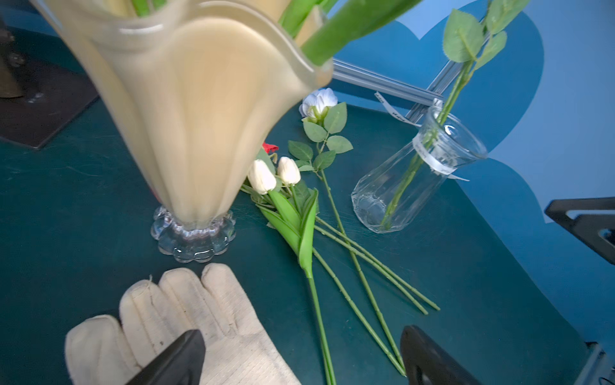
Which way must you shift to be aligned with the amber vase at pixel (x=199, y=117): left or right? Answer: left
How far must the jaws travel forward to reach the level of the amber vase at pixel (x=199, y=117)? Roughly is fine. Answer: 44mm
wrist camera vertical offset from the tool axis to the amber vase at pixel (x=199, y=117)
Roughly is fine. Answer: up: 77mm
